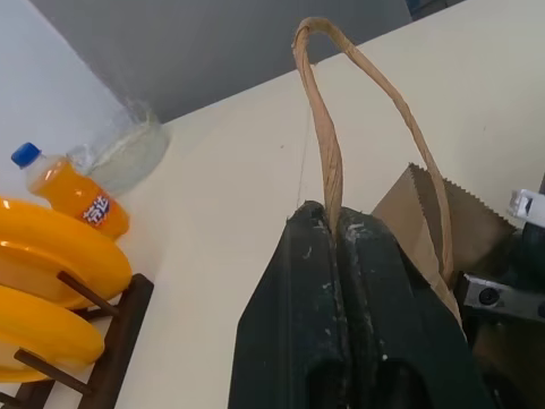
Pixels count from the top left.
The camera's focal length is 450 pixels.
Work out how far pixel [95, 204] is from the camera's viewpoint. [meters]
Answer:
0.547
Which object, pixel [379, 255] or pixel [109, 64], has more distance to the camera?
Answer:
pixel [109, 64]
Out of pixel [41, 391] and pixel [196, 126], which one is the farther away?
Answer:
pixel [196, 126]
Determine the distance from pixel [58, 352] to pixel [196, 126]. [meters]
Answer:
0.402
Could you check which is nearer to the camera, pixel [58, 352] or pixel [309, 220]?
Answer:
pixel [309, 220]
